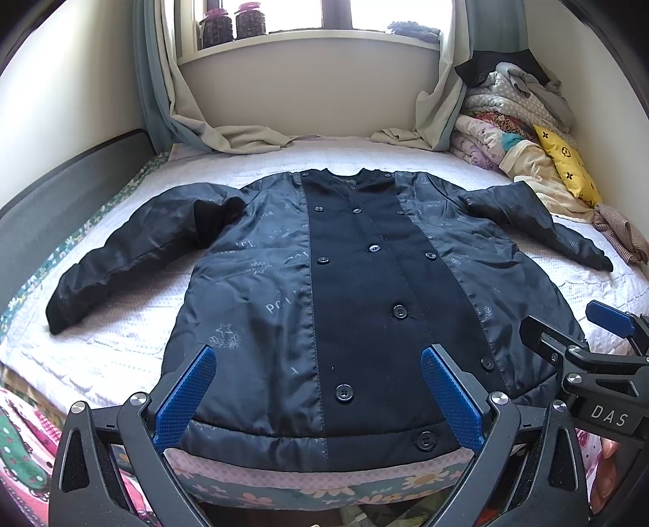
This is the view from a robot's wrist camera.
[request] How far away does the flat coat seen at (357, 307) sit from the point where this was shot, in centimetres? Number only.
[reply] 24.4
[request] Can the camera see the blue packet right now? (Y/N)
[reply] N
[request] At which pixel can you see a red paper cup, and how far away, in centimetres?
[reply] not in this picture
